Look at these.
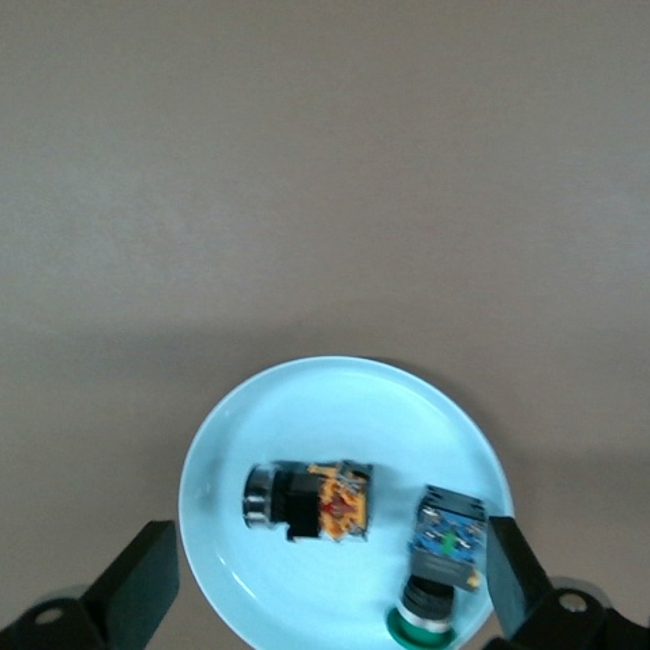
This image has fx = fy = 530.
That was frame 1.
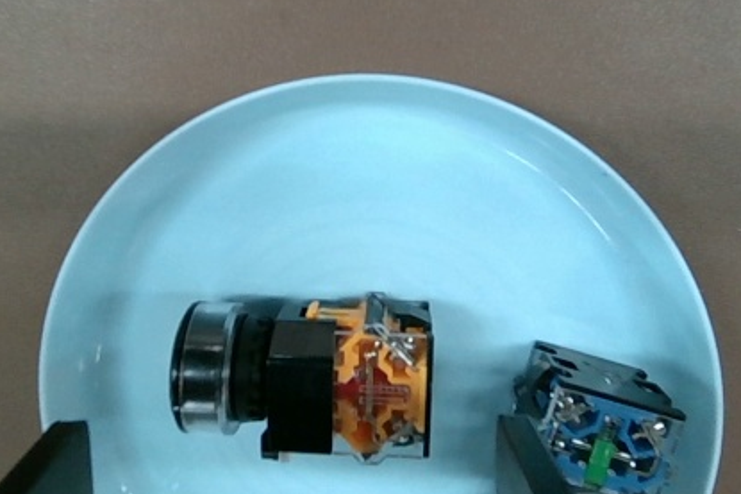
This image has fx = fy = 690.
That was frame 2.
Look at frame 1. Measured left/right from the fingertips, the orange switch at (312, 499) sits 2cm to the left.
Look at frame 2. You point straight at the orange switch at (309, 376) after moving 0cm to the right and 1cm up.
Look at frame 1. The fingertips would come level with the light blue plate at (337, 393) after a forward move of 13cm.
